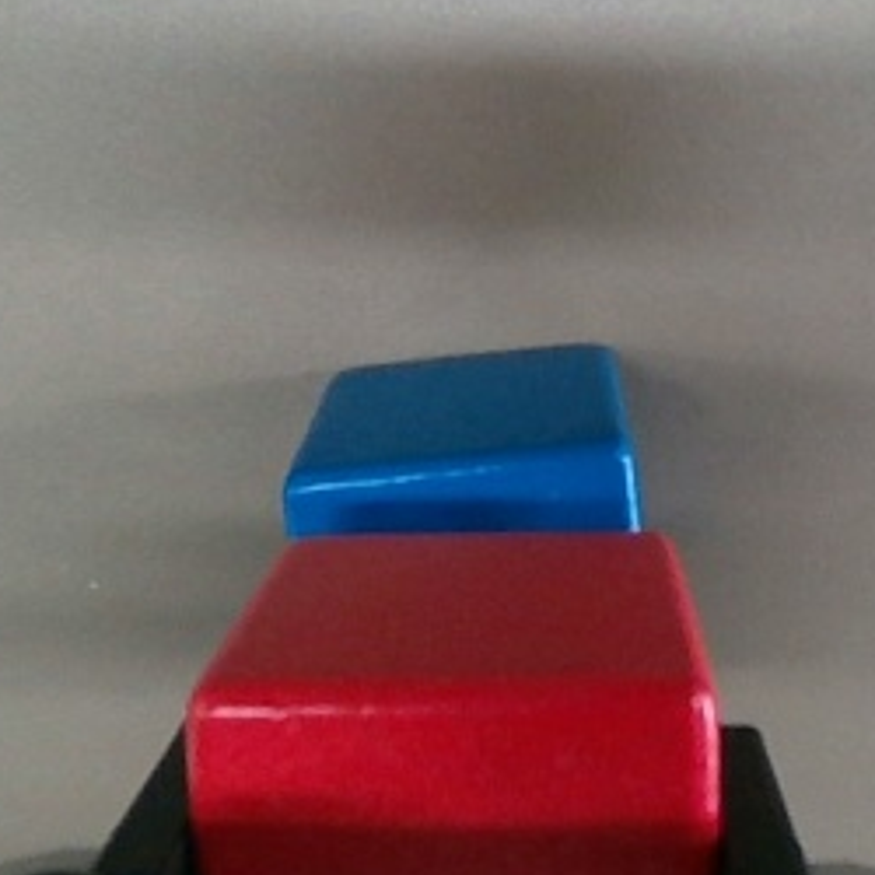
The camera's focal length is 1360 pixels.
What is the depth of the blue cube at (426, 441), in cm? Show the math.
Physical size ≈ 4.8 cm
Opposite edges: (304, 444), (633, 436)
Size in the image = √((633 − 304)² + (444 − 436)²) = 329 px
Distance = focal length × physical size ÷ size in the image = 1360 × 4.8 ÷ 329 = 19.8 cm
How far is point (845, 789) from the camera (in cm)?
25.9
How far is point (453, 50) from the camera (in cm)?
22.0
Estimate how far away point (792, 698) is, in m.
0.254
